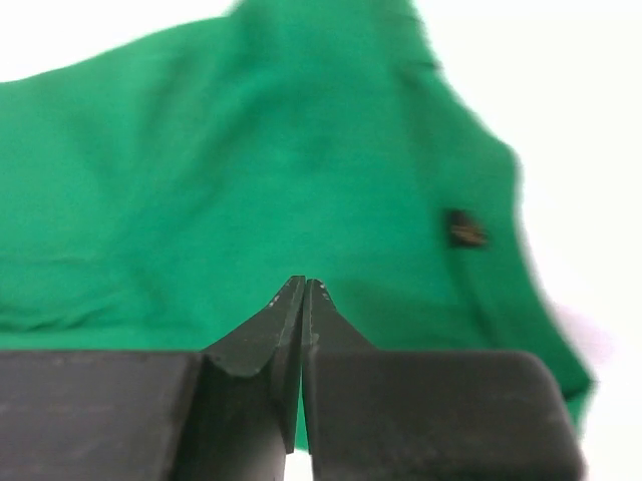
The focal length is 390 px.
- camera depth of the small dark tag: 15.8 cm
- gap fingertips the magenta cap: Magenta cap not visible
